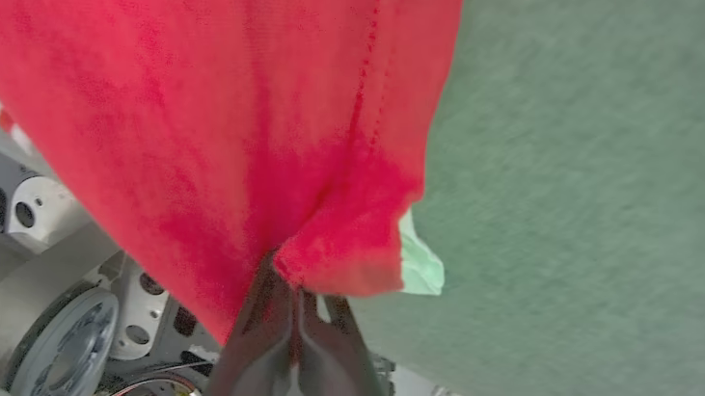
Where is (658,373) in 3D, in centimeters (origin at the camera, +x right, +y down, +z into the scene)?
(8.0, 4.6, 13.8)

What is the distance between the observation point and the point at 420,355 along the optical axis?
15.5 cm

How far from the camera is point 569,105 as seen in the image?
0.108 metres

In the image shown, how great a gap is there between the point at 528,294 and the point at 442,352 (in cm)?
3.4

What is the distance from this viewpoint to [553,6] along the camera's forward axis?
0.098m

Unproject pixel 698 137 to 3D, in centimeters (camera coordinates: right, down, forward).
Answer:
(7.0, -1.3, 10.6)

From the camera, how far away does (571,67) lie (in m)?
0.104

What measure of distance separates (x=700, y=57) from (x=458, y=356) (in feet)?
0.322

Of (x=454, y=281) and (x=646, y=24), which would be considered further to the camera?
(x=454, y=281)

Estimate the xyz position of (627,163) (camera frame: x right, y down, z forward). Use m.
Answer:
(0.059, -0.008, 0.111)

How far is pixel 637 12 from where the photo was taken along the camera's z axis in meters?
0.097

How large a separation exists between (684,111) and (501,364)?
3.29 inches

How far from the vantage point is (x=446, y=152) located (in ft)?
0.388

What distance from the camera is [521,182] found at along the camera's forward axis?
11.8 centimetres

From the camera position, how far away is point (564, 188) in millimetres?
117

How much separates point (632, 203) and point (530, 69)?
3.9cm

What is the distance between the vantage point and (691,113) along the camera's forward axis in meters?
0.104

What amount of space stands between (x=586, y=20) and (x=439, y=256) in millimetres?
66

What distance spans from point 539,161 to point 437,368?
0.250 feet
